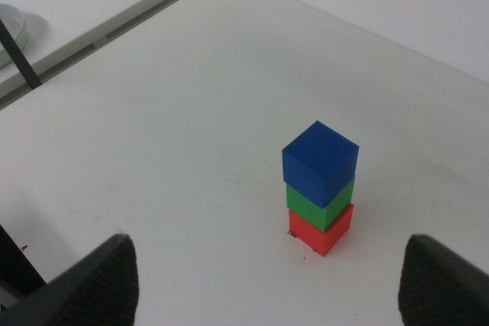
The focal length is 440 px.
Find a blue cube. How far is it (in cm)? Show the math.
Position in the image: (320, 153)
Edge pixels: (292, 142), (348, 183)
Apparent size = √((348 − 292)² + (183 − 142)²) = 69 px
Physical size ≈ 6.7 cm
Depth = focal length × physical size ÷ apparent size = 440 × 6.7 ÷ 69 = 42.7 cm
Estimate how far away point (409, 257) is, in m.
0.113
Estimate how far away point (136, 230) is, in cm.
53.1
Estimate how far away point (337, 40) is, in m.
0.709
